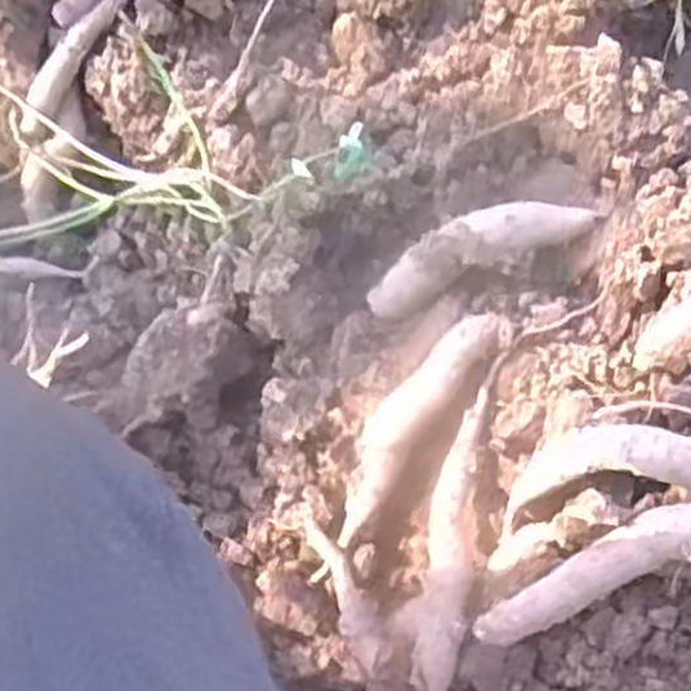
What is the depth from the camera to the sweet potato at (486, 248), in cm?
79.7
